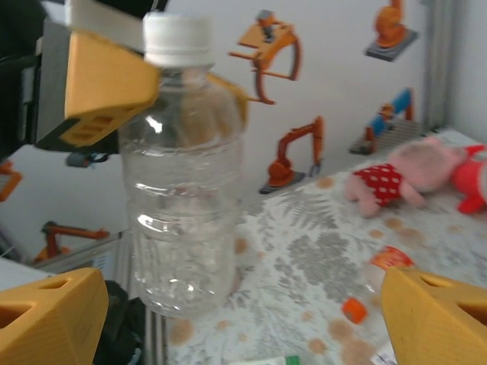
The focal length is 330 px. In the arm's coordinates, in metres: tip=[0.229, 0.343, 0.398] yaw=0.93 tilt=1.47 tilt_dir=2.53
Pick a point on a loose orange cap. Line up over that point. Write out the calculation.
Loose orange cap: at (353, 308)
Spot straight below the gripper: below the image
Offset right in the image ≈ 0.065 m
Offset up in the image ≈ 0.199 m
Image right, in the arm's axes = (cos(yaw), sin(yaw)) = (cos(0.93), sin(0.93)) = (0.598, 0.802)
Image up, in the arm's axes = (-sin(yaw), cos(yaw)) = (-0.802, 0.598)
Move = offset right * image right + offset up * image up = 0.065 * (0.598, 0.802) + 0.199 * (-0.802, 0.598) = (-0.121, 0.171) m
New position = tip + move = (0.229, 0.343) + (-0.121, 0.171) = (0.108, 0.514) m
Distance to move = sqrt((-0.121)^2 + 0.171^2) = 0.209 m
Lined up already (within 0.02 m)? 0.209 >= 0.02, so no
